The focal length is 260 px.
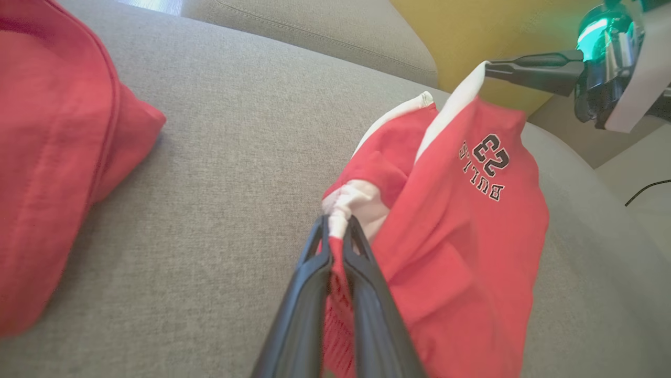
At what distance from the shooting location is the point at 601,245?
30.7 cm

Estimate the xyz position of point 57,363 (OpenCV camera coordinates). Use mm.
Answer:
(-103, 60, 87)

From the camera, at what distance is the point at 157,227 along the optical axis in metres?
0.12

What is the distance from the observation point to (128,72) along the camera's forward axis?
0.567 feet

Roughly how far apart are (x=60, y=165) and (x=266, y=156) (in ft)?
0.33

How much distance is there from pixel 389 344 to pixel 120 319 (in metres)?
0.11

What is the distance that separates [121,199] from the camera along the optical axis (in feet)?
0.41

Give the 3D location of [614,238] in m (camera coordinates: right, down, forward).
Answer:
(0.390, 0.052, 0.339)

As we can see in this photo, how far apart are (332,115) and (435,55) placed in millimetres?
615

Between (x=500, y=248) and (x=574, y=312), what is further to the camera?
(x=574, y=312)

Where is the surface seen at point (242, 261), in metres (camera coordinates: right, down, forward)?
(-0.048, 0.031, 0.131)

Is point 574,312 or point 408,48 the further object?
point 408,48

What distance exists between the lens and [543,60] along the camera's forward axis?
0.734ft

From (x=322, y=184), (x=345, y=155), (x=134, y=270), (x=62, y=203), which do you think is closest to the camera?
(x=62, y=203)

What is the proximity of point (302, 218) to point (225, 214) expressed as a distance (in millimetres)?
44

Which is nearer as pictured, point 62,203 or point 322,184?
point 62,203

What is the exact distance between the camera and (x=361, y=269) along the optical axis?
76 millimetres

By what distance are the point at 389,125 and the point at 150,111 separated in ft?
0.56

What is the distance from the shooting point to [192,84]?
7.45 inches

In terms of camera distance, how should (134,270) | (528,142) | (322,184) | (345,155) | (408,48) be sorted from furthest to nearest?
(408,48) → (528,142) → (345,155) → (322,184) → (134,270)

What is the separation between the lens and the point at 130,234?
0.386 feet

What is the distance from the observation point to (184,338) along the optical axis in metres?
0.11

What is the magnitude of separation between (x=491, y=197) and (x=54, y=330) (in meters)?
0.28
